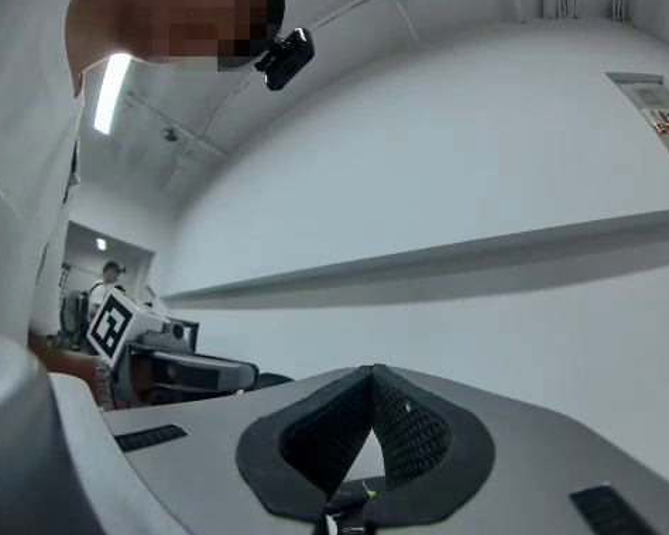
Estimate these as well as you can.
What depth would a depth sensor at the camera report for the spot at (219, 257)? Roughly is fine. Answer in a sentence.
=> The depth is 1.64 m.
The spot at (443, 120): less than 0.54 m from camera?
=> no
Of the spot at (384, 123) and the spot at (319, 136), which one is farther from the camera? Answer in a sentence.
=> The spot at (319, 136), it's more distant.
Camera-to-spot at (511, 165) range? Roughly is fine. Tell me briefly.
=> Estimated at 0.53 m.
